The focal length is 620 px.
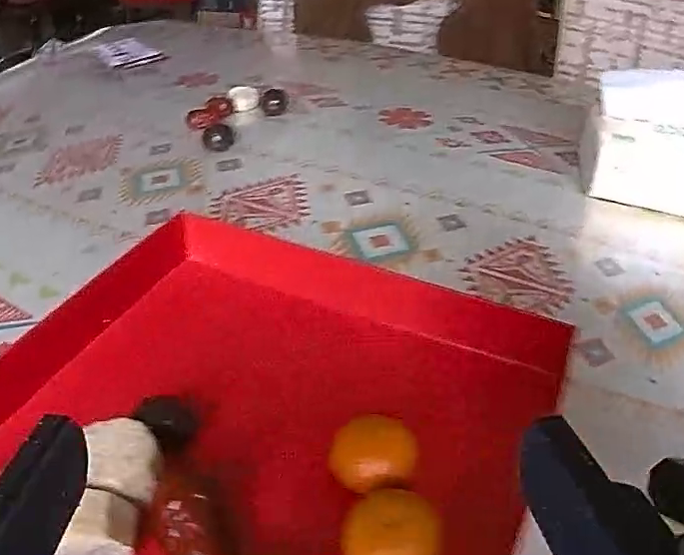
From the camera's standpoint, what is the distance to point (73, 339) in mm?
292

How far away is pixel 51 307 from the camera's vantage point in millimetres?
332

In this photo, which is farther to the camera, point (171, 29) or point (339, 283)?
point (171, 29)

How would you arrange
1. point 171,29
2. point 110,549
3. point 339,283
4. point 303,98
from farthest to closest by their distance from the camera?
point 171,29, point 303,98, point 339,283, point 110,549

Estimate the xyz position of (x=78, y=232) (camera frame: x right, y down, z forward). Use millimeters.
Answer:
(-182, -31, 397)

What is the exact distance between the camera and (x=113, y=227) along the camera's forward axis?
404 mm

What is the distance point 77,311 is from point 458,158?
0.336 m

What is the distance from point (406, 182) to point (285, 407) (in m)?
0.240

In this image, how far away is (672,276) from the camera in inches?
14.84

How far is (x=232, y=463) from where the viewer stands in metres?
0.253

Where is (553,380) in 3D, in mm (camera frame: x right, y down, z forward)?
(108, 53, 296)

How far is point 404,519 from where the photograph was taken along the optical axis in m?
0.202

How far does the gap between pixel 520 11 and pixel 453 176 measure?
54.5 cm

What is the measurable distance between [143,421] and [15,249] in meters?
0.209

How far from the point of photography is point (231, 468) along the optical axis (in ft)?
0.822

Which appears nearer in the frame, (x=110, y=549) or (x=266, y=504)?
(x=110, y=549)

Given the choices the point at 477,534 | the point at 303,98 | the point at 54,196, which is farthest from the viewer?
the point at 303,98

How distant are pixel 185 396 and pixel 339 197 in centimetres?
21.1

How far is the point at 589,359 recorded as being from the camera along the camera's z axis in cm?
31.4

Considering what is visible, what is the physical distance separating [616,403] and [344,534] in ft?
0.535

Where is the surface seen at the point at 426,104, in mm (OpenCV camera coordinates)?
(87, -174, 599)

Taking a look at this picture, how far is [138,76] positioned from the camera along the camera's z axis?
0.664 meters

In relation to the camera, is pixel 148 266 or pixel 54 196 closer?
pixel 148 266
